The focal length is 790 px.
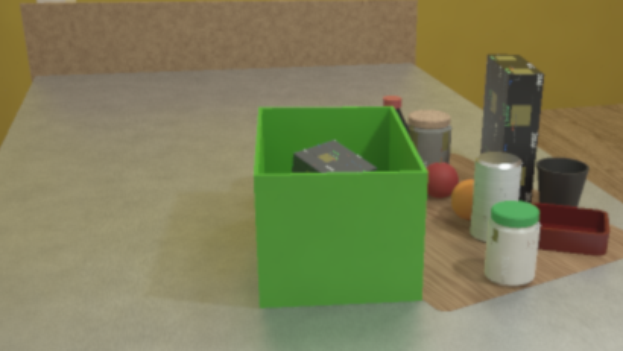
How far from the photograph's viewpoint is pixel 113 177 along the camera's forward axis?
4.667ft

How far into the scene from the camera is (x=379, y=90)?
2020 millimetres

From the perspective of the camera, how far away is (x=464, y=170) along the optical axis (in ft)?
4.702

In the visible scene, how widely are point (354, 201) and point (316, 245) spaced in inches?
2.79

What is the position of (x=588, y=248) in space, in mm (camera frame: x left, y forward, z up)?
(-392, 1084, -102)

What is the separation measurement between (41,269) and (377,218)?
460 mm

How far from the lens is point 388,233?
37.07 inches

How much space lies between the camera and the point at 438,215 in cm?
123.7

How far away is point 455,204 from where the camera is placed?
3.930 ft

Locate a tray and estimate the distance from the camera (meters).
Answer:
[573, 222], 1.176 meters

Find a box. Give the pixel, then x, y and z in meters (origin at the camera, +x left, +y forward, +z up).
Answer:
(512, 113), at (-0.309, 1.200, 0.096)

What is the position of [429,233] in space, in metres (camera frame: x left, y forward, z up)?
(-0.176, 1.171, -0.086)

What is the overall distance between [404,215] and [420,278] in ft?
0.290

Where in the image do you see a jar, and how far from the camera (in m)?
(512, 243), 0.978 m

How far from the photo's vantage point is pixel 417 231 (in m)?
0.942

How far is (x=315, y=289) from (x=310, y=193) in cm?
12.4

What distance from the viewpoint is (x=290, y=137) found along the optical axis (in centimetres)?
120.5
